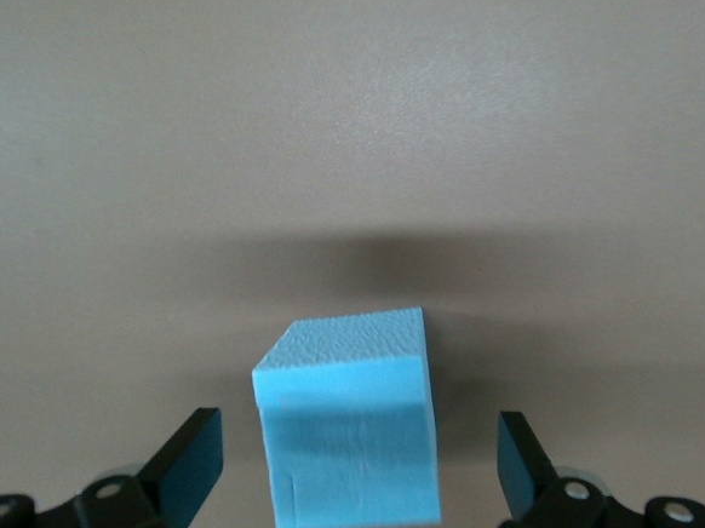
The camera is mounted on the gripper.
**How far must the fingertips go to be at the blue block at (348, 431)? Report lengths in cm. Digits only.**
1.6

